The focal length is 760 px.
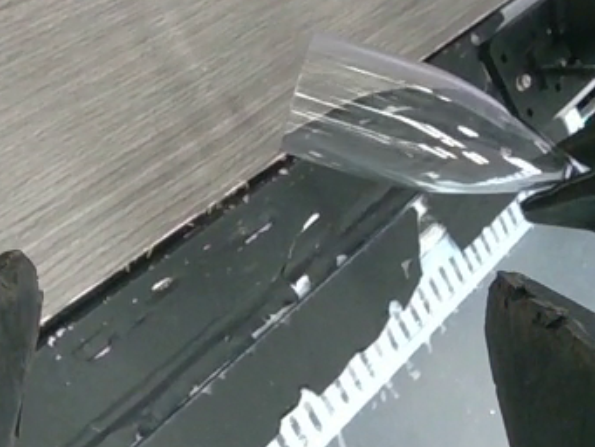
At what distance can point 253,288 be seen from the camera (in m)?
0.369

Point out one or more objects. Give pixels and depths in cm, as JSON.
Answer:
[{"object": "white toothed rail", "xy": [309, 433], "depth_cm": 37.7}]

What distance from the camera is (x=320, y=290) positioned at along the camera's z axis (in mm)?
390

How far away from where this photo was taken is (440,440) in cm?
42.7

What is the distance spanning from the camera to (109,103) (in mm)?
336

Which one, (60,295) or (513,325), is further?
(60,295)

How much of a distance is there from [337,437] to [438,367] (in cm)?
8.1

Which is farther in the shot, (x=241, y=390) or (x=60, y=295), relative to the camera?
(x=241, y=390)

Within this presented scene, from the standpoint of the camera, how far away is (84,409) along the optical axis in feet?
1.030

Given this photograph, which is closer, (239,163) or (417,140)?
(417,140)

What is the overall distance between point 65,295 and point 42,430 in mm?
54

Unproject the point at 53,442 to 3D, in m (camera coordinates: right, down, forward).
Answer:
(-0.099, 0.088, 0.305)

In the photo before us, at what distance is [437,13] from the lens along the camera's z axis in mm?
473

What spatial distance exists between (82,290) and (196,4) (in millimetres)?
151

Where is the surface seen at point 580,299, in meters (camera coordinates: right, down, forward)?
(0.193, 0.052, 0.521)

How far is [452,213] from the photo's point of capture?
0.456 m

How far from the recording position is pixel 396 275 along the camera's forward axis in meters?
0.423

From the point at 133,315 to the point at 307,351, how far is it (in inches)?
3.74
